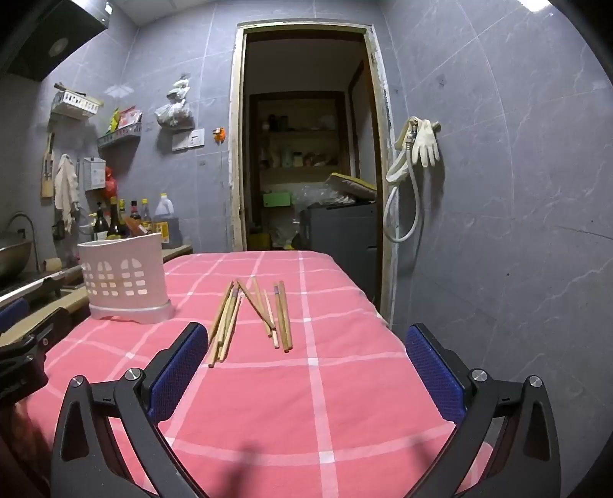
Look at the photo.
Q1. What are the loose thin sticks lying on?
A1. The sticks are lying on a pink cloth with white lines.

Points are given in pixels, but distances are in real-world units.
Q2. Checking: how far is the spot at pixel [276, 331] from the spot at pixel [219, 88]? A rough figure will do. Spell it out.
A2. one hundred fourteen centimetres

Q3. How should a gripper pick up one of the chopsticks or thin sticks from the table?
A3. Close the jaws gently across the middle of a single stick, keeping clear of the ones beside it, and lift straight up.

Q4. Please estimate how far the spot at pixel [367, 153] lies from the point at [307, 153]. A rough figure will do. Spell it out.
A4. seventy centimetres

Q5. Work out how far the spot at pixel [355, 259] is from the camera's viewpoint. A rough figure will do. Spell it out.
A5. one hundred forty-five centimetres

Q6. i need the depth for the tiled wall at [498, 230]
A rough figure will do. Spell it out.
A6. fifty centimetres

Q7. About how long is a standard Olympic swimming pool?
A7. 50 metres

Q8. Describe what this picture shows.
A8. A gripper's two jaws reach over a pink checked cloth with thin wooden sticks and a pale basket on it, in a grey-tiled kitchen with bottles at the left and a doorway at the back.

